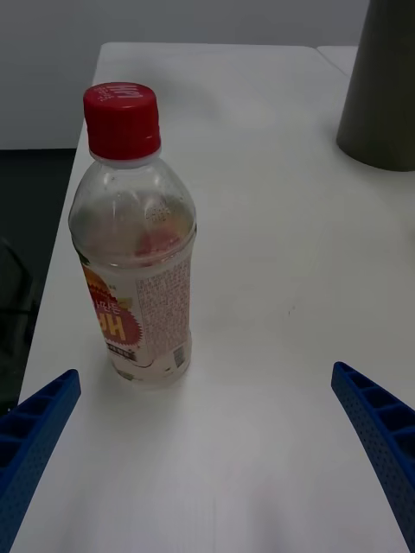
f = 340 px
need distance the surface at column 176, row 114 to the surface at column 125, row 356 20.0 in
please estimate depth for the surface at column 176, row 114 23.7 in
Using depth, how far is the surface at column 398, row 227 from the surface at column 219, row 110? 15.2 in
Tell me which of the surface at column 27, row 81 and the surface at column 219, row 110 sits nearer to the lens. the surface at column 219, row 110
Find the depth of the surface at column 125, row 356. 8.9 in
